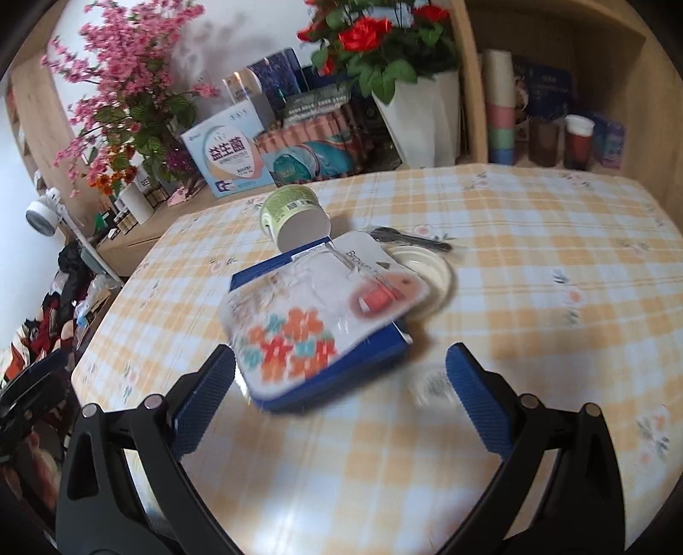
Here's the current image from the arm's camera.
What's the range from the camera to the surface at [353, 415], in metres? 0.186 m.
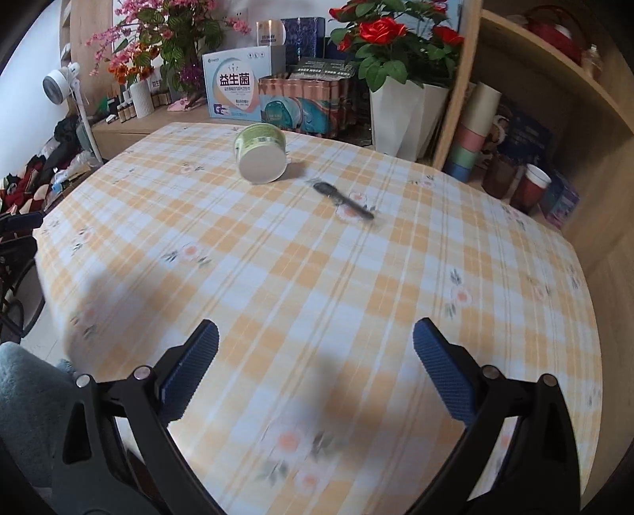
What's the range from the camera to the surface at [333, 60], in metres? 0.507 m.
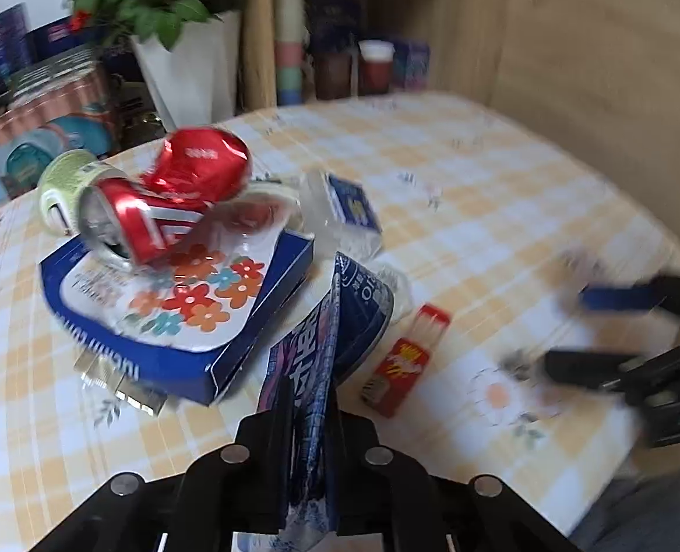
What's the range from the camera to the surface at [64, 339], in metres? 0.199 m.
